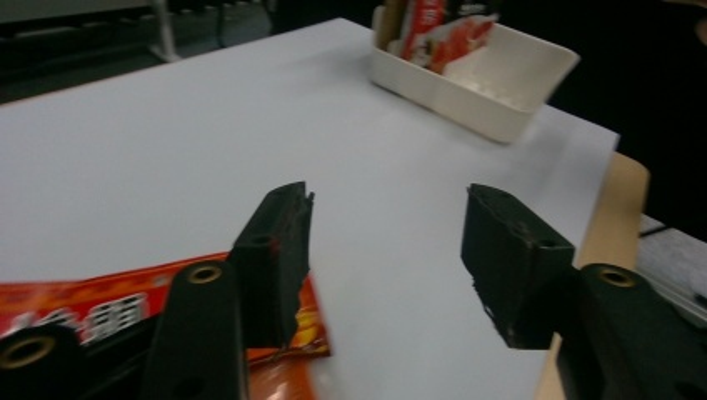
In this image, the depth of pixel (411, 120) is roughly 17.5 inches.
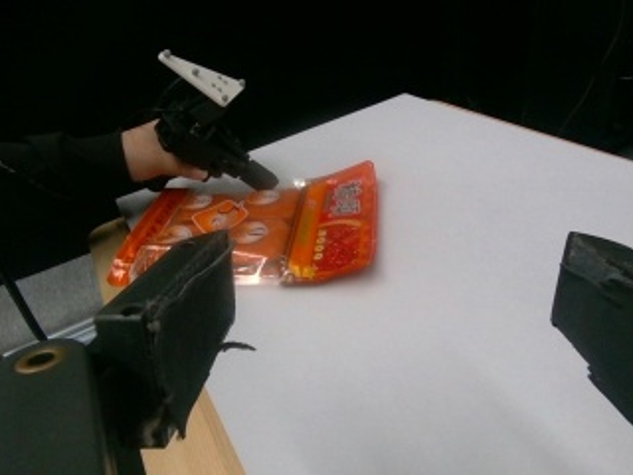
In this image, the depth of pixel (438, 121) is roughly 24.8 inches.
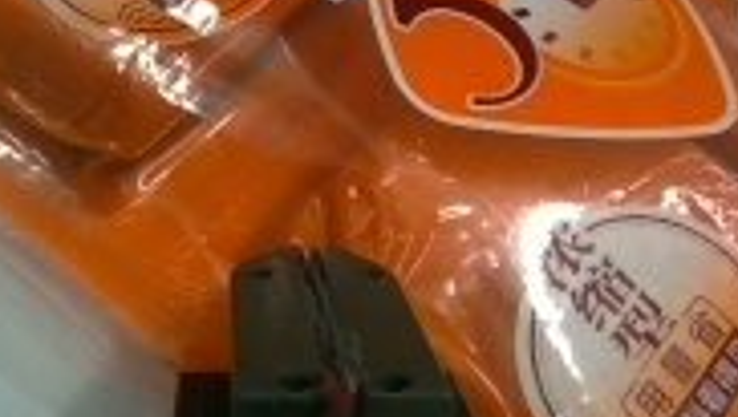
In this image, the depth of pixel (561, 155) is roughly 3.9 inches.
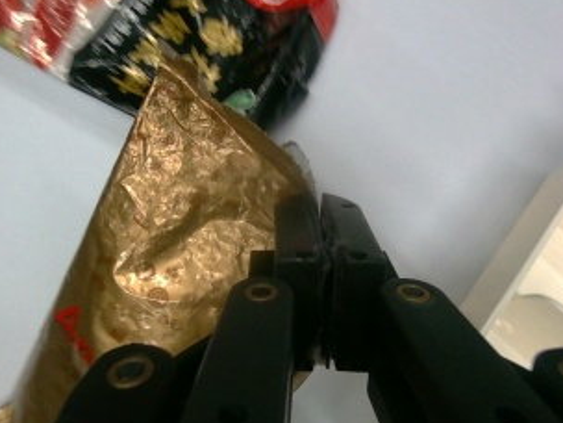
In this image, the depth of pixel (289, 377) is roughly 2.2 inches.
